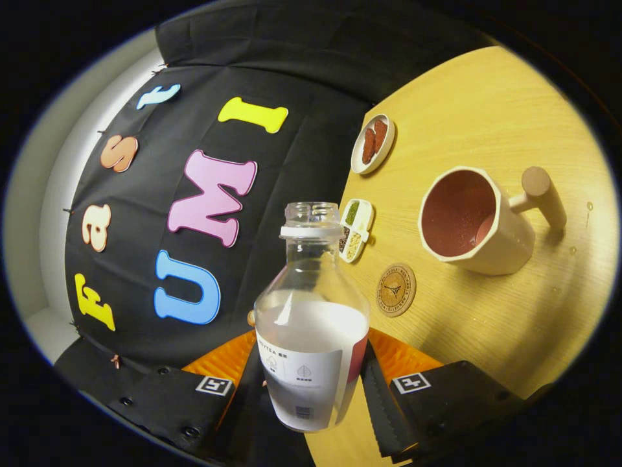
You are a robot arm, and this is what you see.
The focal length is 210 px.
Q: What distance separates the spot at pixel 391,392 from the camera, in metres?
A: ~0.059 metres
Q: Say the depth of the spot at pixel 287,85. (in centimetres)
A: ~80.1 centimetres
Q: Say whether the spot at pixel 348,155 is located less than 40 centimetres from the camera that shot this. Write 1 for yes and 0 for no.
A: 0
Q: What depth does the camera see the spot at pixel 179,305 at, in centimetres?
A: ~68.0 centimetres
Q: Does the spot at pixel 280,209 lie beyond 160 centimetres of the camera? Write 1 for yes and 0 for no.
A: 0
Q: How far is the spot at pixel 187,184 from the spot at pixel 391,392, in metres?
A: ~0.878 metres
